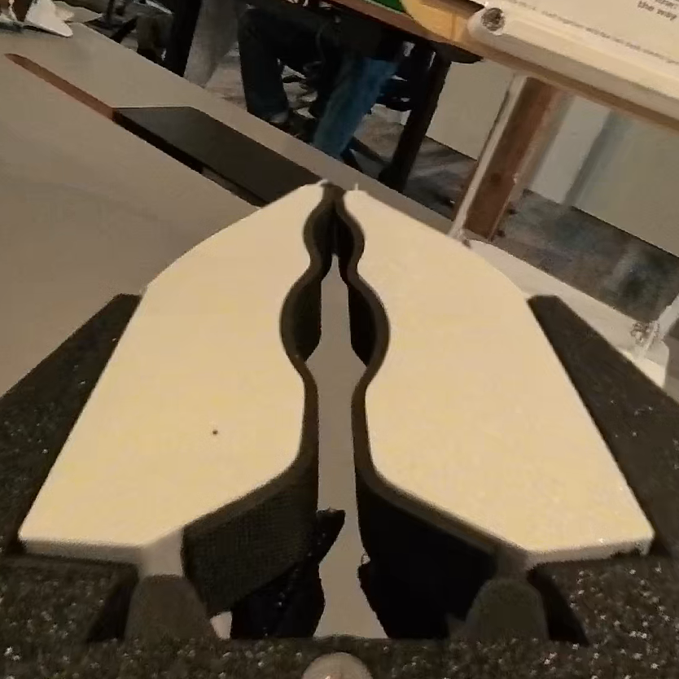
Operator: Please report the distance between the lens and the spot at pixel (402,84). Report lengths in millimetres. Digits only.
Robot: 2520
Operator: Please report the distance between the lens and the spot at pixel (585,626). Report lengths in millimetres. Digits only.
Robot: 61
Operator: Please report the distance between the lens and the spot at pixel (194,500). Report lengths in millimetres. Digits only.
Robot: 70
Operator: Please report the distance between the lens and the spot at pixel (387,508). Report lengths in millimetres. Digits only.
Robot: 72
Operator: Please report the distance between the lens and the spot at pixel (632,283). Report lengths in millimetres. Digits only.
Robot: 2868
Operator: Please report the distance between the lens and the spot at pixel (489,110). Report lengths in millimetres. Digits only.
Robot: 3705
